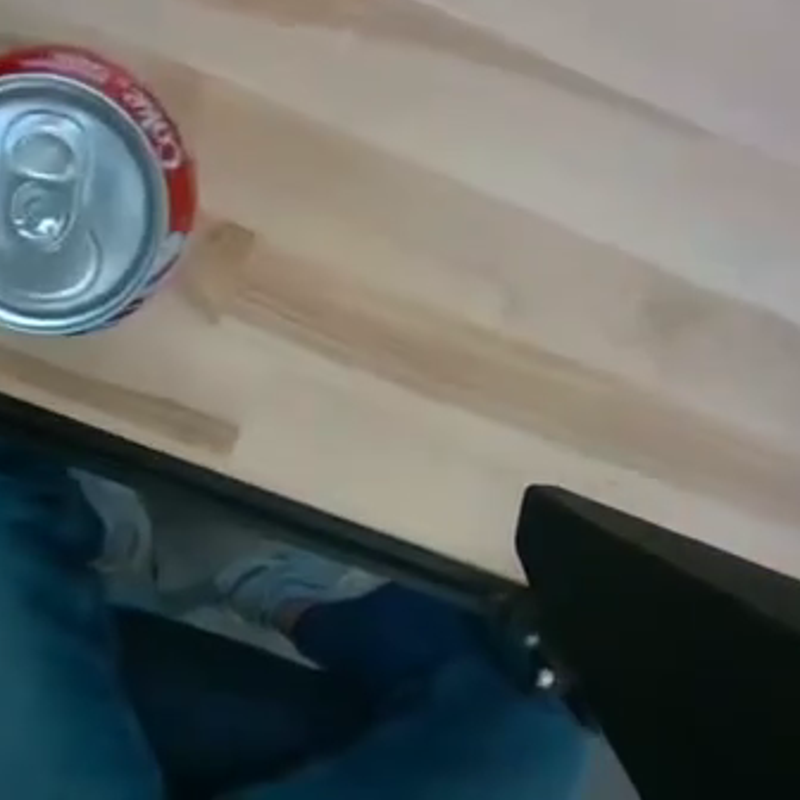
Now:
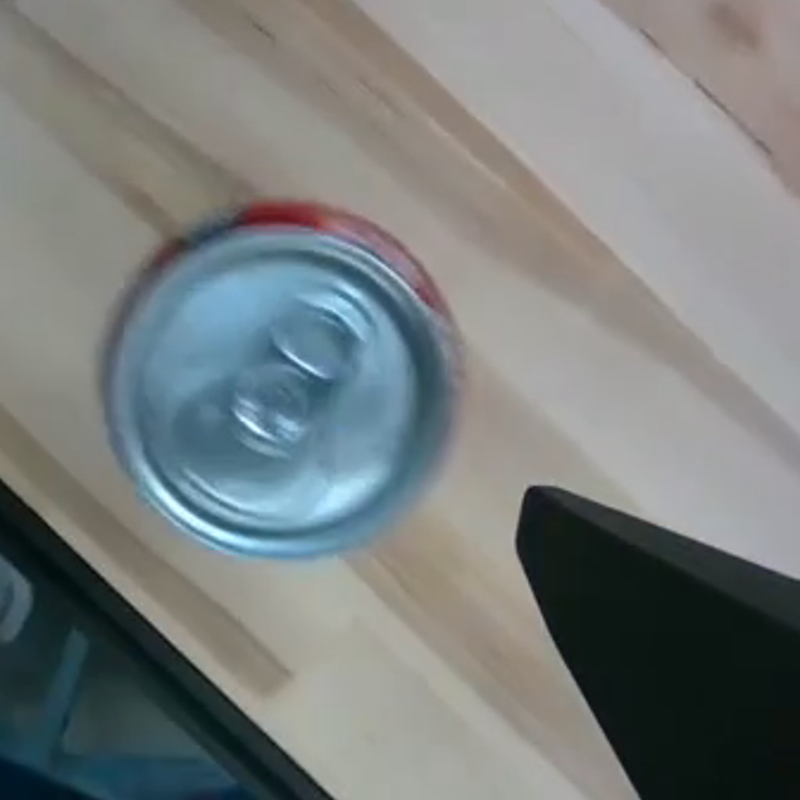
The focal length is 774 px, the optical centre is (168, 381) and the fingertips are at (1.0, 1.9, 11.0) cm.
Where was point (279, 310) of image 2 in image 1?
[7, 144]
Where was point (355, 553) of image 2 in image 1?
[236, 306]
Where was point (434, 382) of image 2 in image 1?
[140, 148]
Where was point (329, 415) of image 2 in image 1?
[80, 203]
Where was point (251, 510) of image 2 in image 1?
[68, 295]
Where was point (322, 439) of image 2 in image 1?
[84, 222]
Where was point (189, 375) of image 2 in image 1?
out of view
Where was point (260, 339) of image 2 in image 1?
[5, 171]
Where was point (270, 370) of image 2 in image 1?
[23, 190]
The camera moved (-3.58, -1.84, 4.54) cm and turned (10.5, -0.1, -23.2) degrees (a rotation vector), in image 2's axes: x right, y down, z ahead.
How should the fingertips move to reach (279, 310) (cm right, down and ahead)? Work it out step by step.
Match in image 1: (7, 144)
Lens distortion: small
Without the rotation = (7, 144) rotated by (-10.5, 0.1, 23.2) degrees = (89, 248)
Parallax in x = 89 - 279 = -190 px
Pixels from centre = 89 - 168 = -79 px
Depth = (focal length * move right - pixels from centre * move ahead) / parallax = (774 * (-3.58) - (-79) * 4.54) / (-190) = (-2770.92 - (-358.66)) / (-190) = -2412.26 / (-190) = 12.7 cm
Right of the camera = (x - centre x) * depth / focal length = (279 - 168) * 12.7 / 774 = 1.8 cm
Down from the camera = (y - centre y) * depth / focal length = (310 - 381) * 12.7 / 774 = -1.2 cm
From the fingertips = (right, down, depth) - fingertips = (1.8, -1.2, 12.7) - (1.0, 1.9, 11.0) = (0.8, -3.1, 1.7) cm
Would closing now pinch that exact spot? no
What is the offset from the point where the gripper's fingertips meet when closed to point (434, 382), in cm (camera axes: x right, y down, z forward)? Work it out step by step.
Match in image 1: (140, 148)
Lens distortion: small
Without the rotation = (140, 148) rotated by (-10.5, 0.1, 23.2) degrees = (205, 300)
Parallax in x = 205 - 434 = -229 px
Pixels from centre = 205 - 168 = 37 px
Depth = (focal length * move right - pixels from centre * move ahead) / parallax = (774 * (-3.58) - 37 * 4.54) / (-229) = (-2770.92 - 167.98) / (-229) = -2938.9 / (-229) = 12.8 cm
Right of the camera = (x - centre x) * depth / focal length = (434 - 168) * 12.8 / 774 = 4.4 cm
Down from the camera = (y - centre y) * depth / focal length = (382 - 381) * 12.8 / 774 = 0.0 cm
From the fingertips = (right, down, depth) - fingertips = (4.4, 0.0, 12.8) - (1.0, 1.9, 11.0) = (3.4, -1.9, 1.8) cm
Would closing now pinch that exact spot? no
